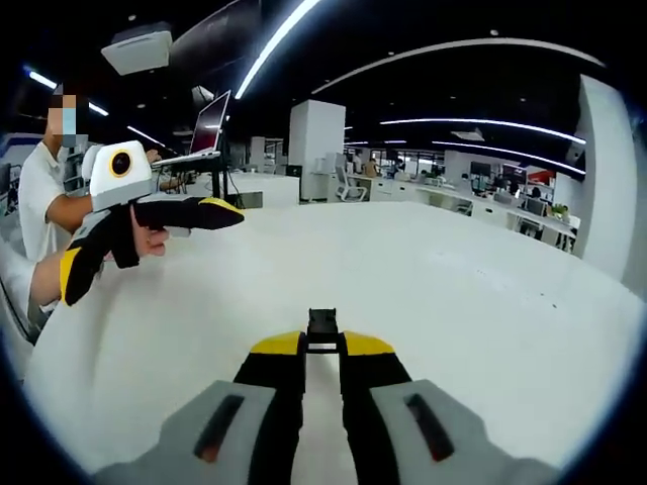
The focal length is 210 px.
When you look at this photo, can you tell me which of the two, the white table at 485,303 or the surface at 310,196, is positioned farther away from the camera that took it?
Looks like the surface at 310,196.
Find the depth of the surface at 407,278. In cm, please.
About 25.4cm from the camera.
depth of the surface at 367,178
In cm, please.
It's roughly 305.6cm from the lens.
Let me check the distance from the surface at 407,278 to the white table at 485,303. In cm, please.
Best guess: 10.9cm.
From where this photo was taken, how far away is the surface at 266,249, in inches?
12.8in, roughly.
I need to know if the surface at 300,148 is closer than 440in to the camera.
Yes.
